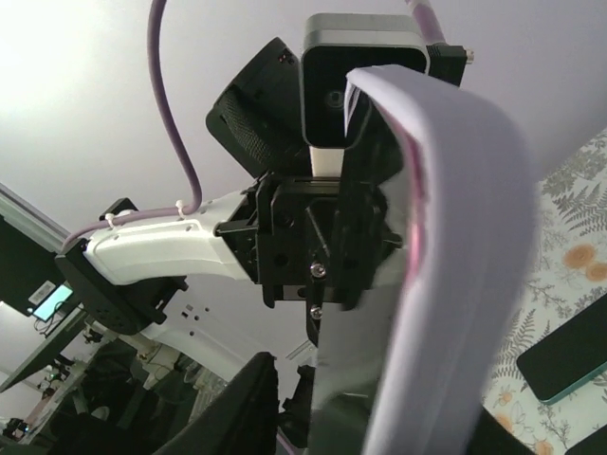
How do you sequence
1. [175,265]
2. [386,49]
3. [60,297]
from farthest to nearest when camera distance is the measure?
1. [60,297]
2. [175,265]
3. [386,49]

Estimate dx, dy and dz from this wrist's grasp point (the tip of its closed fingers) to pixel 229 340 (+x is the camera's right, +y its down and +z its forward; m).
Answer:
(-0.098, 0.102, 0.407)

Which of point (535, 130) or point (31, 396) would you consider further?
point (31, 396)

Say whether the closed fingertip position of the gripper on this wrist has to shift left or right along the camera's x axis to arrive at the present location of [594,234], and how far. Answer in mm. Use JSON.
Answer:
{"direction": "right", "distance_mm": 377}

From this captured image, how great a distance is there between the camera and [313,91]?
0.150 meters

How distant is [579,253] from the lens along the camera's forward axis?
0.506 meters

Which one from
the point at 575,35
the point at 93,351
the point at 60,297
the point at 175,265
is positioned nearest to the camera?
the point at 175,265

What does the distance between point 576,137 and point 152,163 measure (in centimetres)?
76.4

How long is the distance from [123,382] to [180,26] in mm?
3688

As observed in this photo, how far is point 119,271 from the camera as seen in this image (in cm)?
41.4

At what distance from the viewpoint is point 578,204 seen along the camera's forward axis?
1.851 ft

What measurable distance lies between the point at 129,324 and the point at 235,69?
432 millimetres

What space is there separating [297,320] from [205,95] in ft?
1.601

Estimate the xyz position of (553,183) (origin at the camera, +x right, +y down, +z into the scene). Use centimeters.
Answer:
(41.6, -7.4, 64.0)

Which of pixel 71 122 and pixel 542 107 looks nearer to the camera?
pixel 542 107

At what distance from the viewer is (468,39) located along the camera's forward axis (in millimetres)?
639

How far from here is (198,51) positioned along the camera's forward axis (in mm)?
666

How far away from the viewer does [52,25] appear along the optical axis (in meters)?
0.657

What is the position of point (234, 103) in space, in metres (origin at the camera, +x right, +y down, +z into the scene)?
(-0.037, -0.069, 0.230)

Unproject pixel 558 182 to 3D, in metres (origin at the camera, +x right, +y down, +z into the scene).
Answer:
(0.417, -0.074, 0.629)

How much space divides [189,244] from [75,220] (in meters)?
0.565

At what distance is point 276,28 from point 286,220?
0.558 metres

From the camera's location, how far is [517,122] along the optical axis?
2.266ft

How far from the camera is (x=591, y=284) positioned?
461mm

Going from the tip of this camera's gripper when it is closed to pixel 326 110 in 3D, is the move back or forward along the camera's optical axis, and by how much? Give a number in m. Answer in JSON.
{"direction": "forward", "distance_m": 0.061}

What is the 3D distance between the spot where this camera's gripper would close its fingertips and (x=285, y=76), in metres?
0.174
